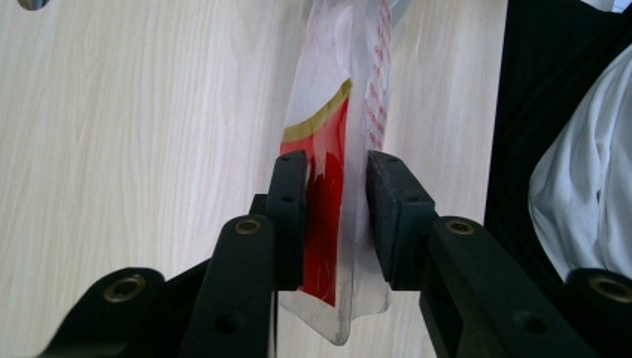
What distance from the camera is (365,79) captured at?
9.9 cm

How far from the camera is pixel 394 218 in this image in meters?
0.082

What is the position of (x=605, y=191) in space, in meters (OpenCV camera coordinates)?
(0.266, 0.011, 0.294)

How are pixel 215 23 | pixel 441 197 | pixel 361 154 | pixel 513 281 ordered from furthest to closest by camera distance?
1. pixel 215 23
2. pixel 441 197
3. pixel 361 154
4. pixel 513 281

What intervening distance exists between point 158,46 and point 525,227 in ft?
1.464

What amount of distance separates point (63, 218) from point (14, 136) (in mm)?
113

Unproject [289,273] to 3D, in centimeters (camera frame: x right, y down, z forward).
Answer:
(-0.7, 2.5, 8.7)

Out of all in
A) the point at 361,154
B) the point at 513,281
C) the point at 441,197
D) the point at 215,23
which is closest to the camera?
the point at 513,281

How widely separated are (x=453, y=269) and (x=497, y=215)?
1.178 ft

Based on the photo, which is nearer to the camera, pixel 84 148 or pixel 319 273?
pixel 319 273

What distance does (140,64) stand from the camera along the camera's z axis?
13.69 inches

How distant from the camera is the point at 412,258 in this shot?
0.084 metres

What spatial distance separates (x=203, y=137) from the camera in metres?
0.335

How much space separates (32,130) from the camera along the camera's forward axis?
36.0 centimetres

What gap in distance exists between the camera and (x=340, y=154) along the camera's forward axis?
9.8 cm

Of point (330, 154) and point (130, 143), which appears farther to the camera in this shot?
point (130, 143)

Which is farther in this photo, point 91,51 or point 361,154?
point 91,51

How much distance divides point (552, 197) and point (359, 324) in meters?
0.225

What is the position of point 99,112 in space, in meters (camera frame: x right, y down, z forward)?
(-0.237, -0.073, 0.351)

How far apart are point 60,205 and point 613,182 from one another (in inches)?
21.76

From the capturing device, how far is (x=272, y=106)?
32.7 centimetres

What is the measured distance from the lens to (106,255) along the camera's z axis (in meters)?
0.341

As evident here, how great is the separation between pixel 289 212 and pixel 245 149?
257 mm
